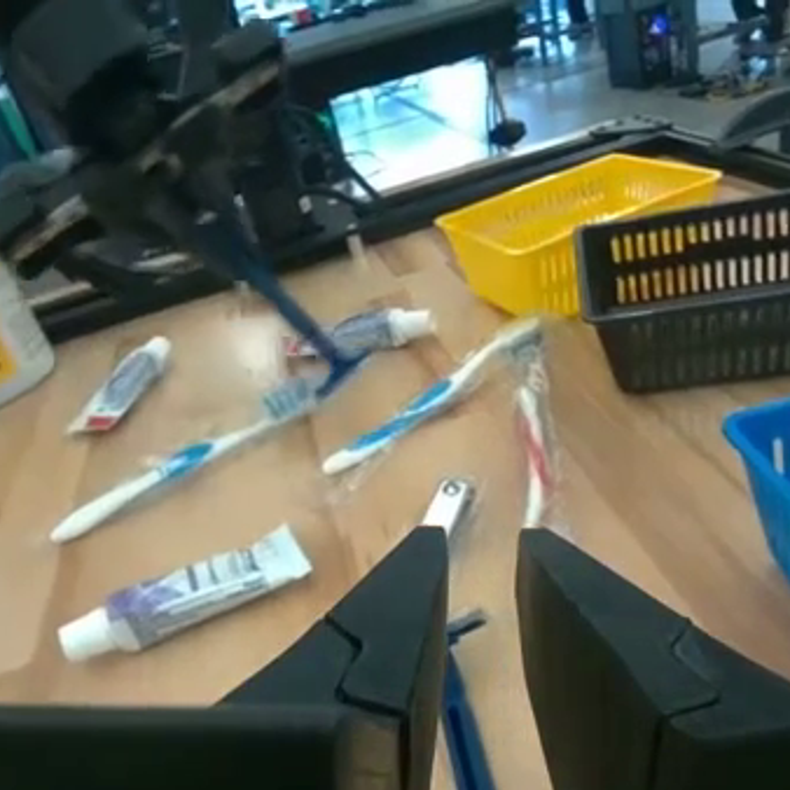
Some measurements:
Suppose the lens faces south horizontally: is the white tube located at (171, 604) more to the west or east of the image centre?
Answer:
east
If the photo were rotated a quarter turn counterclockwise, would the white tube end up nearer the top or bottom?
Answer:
bottom
